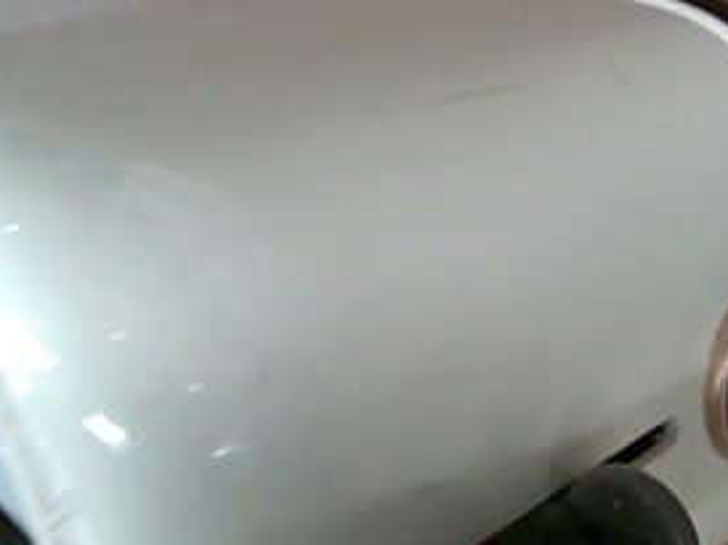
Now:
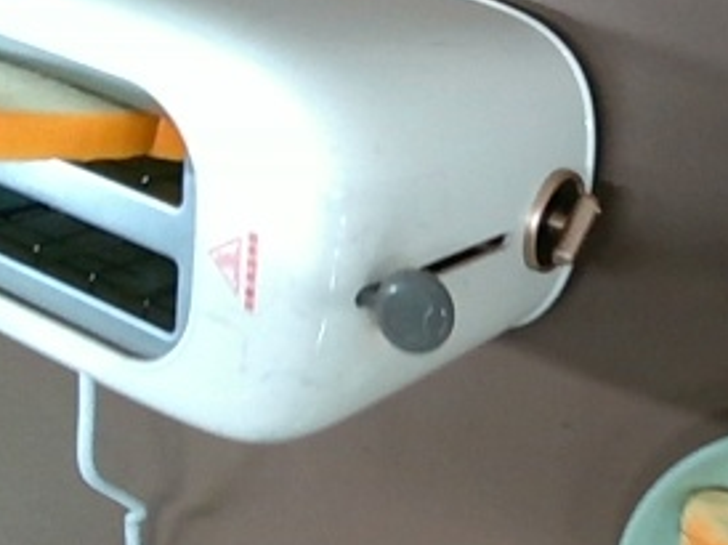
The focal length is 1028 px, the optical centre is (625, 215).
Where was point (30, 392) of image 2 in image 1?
out of view
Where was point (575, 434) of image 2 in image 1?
out of view
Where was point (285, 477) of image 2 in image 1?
out of view
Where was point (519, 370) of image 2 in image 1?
out of view
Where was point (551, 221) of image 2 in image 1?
out of view
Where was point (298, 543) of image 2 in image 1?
out of view
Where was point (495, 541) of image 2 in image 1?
out of view
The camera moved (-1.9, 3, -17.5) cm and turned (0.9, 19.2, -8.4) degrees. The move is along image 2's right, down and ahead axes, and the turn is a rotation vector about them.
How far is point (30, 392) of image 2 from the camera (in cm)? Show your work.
Same point in image 1: out of view, so can't triangulate
Depth by eye: about 60.4 cm
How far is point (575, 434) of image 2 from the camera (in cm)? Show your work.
Same point in image 1: out of view, so can't triangulate
Depth by eye: about 44.3 cm
